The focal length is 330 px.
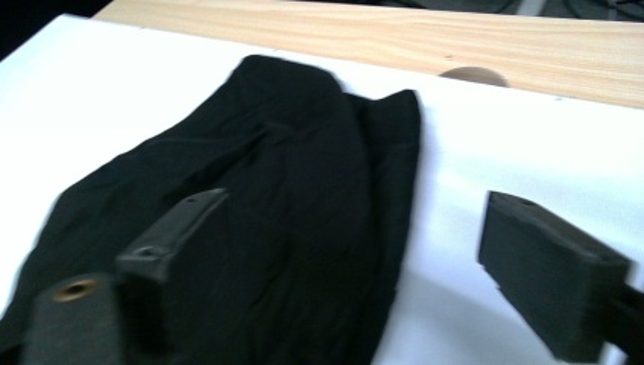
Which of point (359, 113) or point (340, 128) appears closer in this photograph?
point (340, 128)

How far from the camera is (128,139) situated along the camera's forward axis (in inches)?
10.09

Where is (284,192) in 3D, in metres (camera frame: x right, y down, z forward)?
(-0.017, 0.004, 0.156)

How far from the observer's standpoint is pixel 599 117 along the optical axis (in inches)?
6.04

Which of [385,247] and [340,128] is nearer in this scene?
[385,247]

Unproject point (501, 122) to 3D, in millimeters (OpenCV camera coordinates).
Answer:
(93, -31, 167)

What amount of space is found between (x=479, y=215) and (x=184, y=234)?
12.4cm

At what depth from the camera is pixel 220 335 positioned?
12.8cm

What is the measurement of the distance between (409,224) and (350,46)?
18.5 centimetres

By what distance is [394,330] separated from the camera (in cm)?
13.0

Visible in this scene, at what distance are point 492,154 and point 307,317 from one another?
0.376ft

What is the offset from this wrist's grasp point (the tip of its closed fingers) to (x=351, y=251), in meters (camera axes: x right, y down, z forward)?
(0.003, 0.019, 0.020)

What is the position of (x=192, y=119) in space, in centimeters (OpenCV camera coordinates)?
(-9.1, -4.5, 23.3)

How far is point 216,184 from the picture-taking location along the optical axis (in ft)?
0.585

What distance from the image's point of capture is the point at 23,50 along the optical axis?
43.7 cm

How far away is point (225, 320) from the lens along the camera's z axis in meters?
0.131

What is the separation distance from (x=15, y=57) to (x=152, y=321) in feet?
1.830

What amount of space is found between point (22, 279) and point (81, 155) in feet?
0.398

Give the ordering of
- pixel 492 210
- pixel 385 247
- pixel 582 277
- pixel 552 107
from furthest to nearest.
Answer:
pixel 552 107
pixel 385 247
pixel 492 210
pixel 582 277

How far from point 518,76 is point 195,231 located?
0.721 ft

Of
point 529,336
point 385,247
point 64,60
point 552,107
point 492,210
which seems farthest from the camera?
point 64,60

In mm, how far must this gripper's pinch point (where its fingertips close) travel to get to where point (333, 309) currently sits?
41

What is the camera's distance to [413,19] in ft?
0.888

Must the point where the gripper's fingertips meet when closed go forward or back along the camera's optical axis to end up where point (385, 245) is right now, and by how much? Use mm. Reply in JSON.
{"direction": "forward", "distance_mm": 31}

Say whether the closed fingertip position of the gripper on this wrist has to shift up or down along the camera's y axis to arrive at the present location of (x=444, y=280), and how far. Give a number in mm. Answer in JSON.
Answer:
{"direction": "down", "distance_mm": 31}

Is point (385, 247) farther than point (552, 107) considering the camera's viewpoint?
No

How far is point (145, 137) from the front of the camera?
0.821 feet
